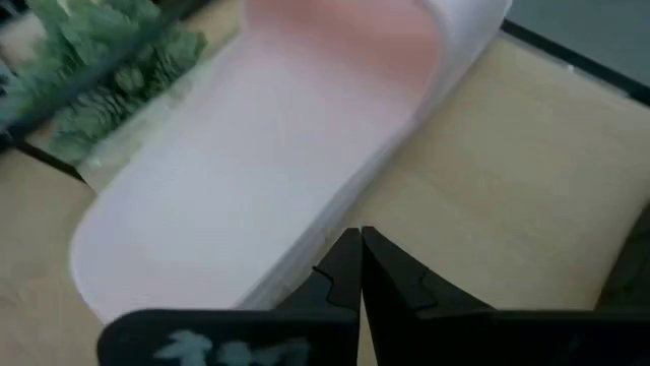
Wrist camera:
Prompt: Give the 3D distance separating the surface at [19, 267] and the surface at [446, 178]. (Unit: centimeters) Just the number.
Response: 38.2

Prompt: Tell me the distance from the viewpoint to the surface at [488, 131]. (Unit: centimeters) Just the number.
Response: 14.4

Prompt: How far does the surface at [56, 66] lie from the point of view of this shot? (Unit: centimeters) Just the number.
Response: 21.9

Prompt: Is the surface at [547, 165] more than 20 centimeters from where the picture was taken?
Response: no

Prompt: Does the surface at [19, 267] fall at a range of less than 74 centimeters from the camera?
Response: yes

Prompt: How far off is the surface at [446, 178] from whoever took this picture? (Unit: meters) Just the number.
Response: 0.127

